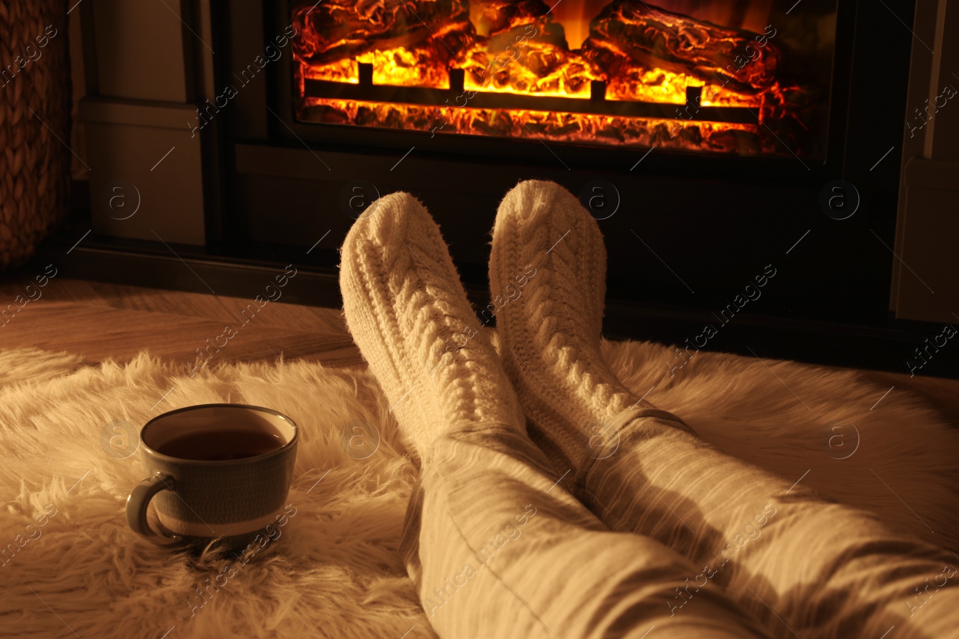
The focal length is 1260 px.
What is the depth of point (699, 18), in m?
1.307
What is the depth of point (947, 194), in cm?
121.3
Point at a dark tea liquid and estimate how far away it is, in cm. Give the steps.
Location: (222, 445)
Edge pixels: (157, 448), (284, 442)
Apparent size = sqrt((284 - 157)^2 + (448 - 442)^2) = 127 px
True size: about 7.7 cm
Distance from the camera = focal length * true size / apparent size = 1260 * 7.7 / 127 = 76.4 cm
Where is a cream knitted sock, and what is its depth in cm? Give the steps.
Location: (558, 324)
Edge pixels: (527, 183), (587, 459)
Apparent size = sqrt((587 - 527)^2 + (459 - 183)^2) = 282 px
True size: about 22.7 cm
Distance from the camera = focal length * true size / apparent size = 1260 * 22.7 / 282 = 101.4 cm
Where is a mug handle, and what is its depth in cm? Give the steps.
Location: (142, 504)
Edge pixels: (147, 538), (150, 477)
Apparent size = sqrt((150 - 147)^2 + (538 - 477)^2) = 61 px
True size: about 3.6 cm
Distance from the camera = focal length * true size / apparent size = 1260 * 3.6 / 61 = 74.4 cm
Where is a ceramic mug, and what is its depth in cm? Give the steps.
Location: (213, 477)
Edge pixels: (127, 521), (295, 429)
Apparent size = sqrt((295 - 127)^2 + (521 - 429)^2) = 192 px
True size: about 11.5 cm
Distance from the camera = focal length * true size / apparent size = 1260 * 11.5 / 192 = 75.5 cm
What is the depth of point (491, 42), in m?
1.378
